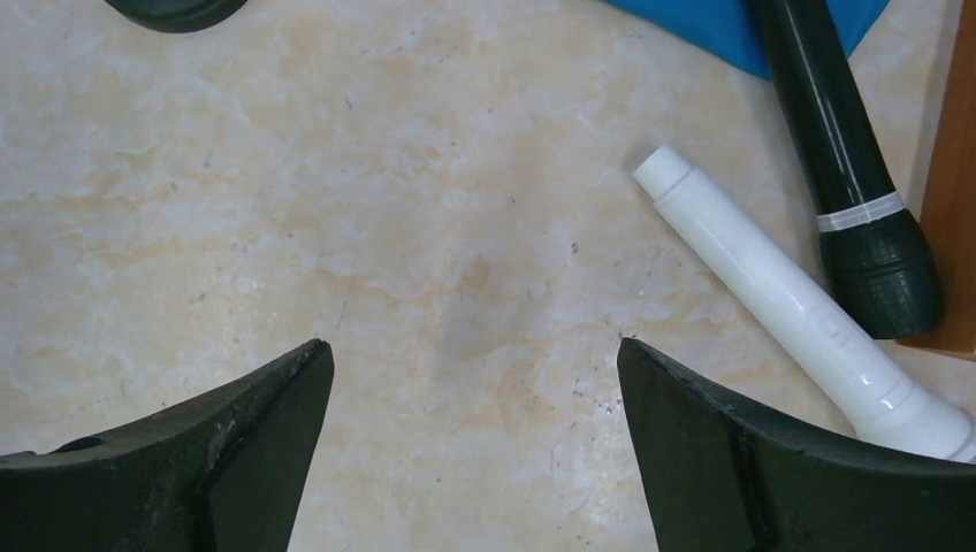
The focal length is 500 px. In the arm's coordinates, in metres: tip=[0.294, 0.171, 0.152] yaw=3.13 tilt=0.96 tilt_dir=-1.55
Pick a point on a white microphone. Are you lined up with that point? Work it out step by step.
White microphone: pixel (899, 416)
Spot straight below the gripper: (490, 336)
Gap right in the picture ≈ 0.198 m
Gap up in the picture ≈ -0.036 m
Picture right, in the arm's axes = (cos(yaw), sin(yaw)) = (cos(3.13), sin(3.13)) = (-1.000, 0.012)
Picture up, in the arm's axes = (-sin(yaw), cos(yaw)) = (-0.012, -1.000)
Move = gap right * picture right + gap up * picture up = 0.198 * (-1.000, 0.012) + (-0.036) * (-0.012, -1.000) = (-0.198, 0.038) m
Target = tip + move = (0.294, 0.171) + (-0.198, 0.038) = (0.096, 0.209) m
Distance to move = sqrt((-0.198)^2 + 0.038^2) = 0.202 m
Lined up (within 0.02 m)? 0.202 >= 0.02, so no
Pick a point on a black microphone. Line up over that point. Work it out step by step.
Black microphone: pixel (876, 253)
Spot straight below the gripper: (490, 336)
Gap right in the picture ≈ 0.190 m
Gap up in the picture ≈ 0.042 m
Picture right, in the arm's axes = (cos(yaw), sin(yaw)) = (cos(3.13), sin(3.13)) = (-1.000, 0.012)
Picture up, in the arm's axes = (-sin(yaw), cos(yaw)) = (-0.012, -1.000)
Move = gap right * picture right + gap up * picture up = 0.190 * (-1.000, 0.012) + 0.042 * (-0.012, -1.000) = (-0.191, -0.040) m
Target = tip + move = (0.294, 0.171) + (-0.191, -0.040) = (0.103, 0.131) m
Distance to move = sqrt((-0.191)^2 + (-0.040)^2) = 0.195 m
Lined up already (within 0.02 m)? 0.195 >= 0.02, so no
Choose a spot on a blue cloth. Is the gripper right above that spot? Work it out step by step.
Blue cloth: pixel (726, 37)
Spot straight below the gripper: (490, 336)
Gap right in the picture ≈ 0.131 m
Gap up in the picture ≈ 0.167 m
Picture right, in the arm's axes = (cos(yaw), sin(yaw)) = (cos(3.13), sin(3.13)) = (-1.000, 0.012)
Picture up, in the arm's axes = (-sin(yaw), cos(yaw)) = (-0.012, -1.000)
Move = gap right * picture right + gap up * picture up = 0.131 * (-1.000, 0.012) + 0.167 * (-0.012, -1.000) = (-0.133, -0.165) m
Target = tip + move = (0.294, 0.171) + (-0.133, -0.165) = (0.161, 0.006) m
Distance to move = sqrt((-0.133)^2 + (-0.165)^2) = 0.212 m
Lined up (within 0.02 m)? 0.212 >= 0.02, so no
